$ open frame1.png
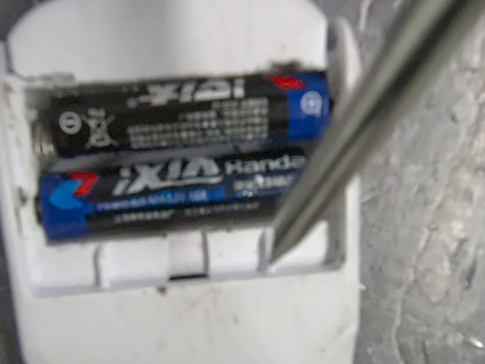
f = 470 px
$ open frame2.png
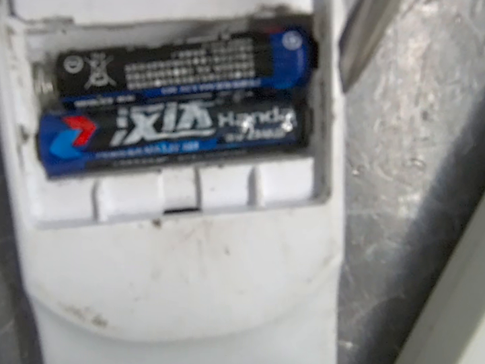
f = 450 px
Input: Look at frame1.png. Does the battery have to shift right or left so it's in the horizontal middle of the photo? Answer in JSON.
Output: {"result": "right"}
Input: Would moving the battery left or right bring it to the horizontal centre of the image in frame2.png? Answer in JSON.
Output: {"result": "right"}
